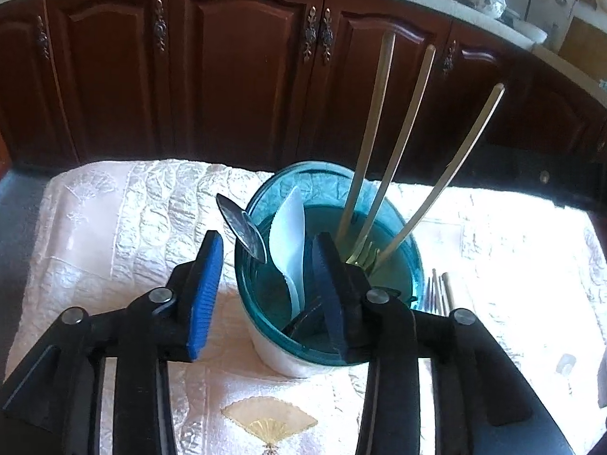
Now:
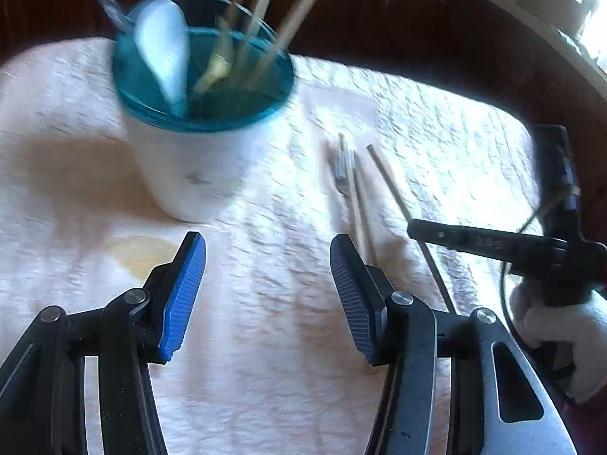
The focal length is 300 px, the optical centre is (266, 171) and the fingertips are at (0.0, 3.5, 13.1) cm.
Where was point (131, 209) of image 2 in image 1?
[242, 369]
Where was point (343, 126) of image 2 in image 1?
[434, 257]
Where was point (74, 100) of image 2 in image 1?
[158, 242]
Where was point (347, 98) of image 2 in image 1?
[438, 226]
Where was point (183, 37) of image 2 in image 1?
[303, 216]
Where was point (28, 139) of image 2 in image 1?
[111, 284]
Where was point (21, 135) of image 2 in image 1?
[101, 278]
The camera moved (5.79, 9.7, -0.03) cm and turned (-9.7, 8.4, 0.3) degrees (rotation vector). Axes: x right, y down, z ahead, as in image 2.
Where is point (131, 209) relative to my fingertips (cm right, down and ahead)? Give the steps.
Match in image 1: (242, 369)
Lens distortion: too large to triangulate
Depth by eye ≈ 22.7 cm
Right of the camera ≈ -11.0 cm
Down from the camera ≈ 3.1 cm
Offset = (right, down, depth) - fingertips = (-11.0, 3.1, 22.7) - (0.0, 3.5, 13.1) = (-11.0, -0.4, 9.6) cm
Would closing now pinch that exact spot? no
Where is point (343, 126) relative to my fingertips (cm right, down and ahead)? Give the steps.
Match in image 1: (434, 257)
Lens distortion: too large to triangulate
Depth by eye ≈ 34.0 cm
Right of the camera ≈ 9.0 cm
Down from the camera ≈ -5.2 cm
Offset = (right, down, depth) - fingertips = (9.0, -5.2, 34.0) - (0.0, 3.5, 13.1) = (9.0, -8.7, 20.9) cm
Would closing now pinch that exact spot? no
